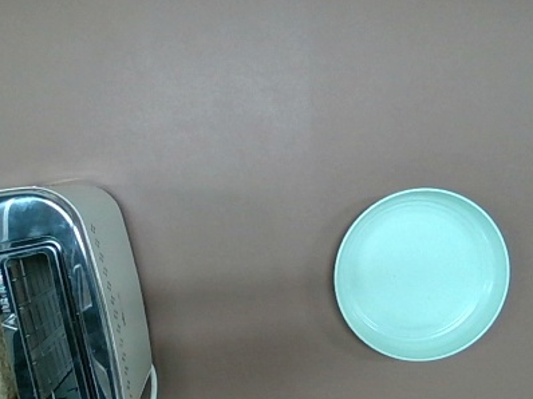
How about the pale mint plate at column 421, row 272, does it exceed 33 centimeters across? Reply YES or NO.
NO
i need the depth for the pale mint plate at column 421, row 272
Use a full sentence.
The camera sees the pale mint plate at column 421, row 272 at a depth of 60.1 centimeters.
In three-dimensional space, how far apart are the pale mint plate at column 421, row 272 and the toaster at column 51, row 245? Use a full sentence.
In the real scene, the pale mint plate at column 421, row 272 and the toaster at column 51, row 245 are separated by 41.4 centimeters, point to point.
